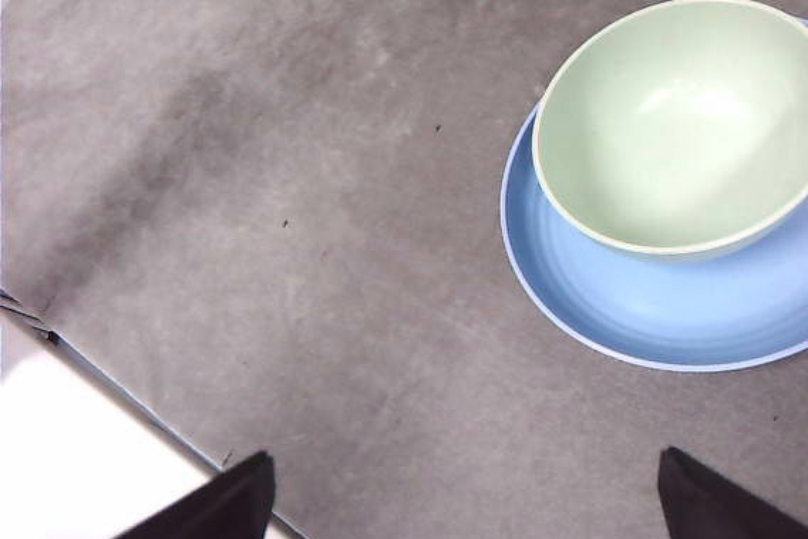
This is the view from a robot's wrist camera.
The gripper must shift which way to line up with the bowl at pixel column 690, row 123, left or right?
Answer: right
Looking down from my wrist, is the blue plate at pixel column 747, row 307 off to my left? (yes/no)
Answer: no
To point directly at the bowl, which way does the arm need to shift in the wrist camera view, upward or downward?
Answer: up
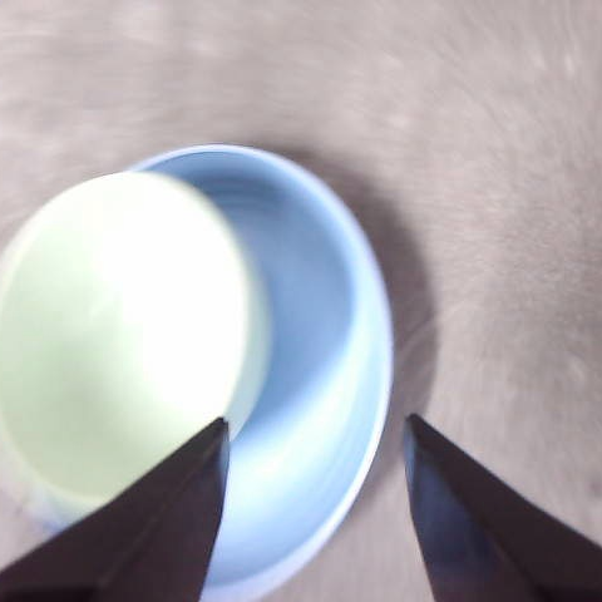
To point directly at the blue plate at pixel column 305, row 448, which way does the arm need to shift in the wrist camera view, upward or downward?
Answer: down
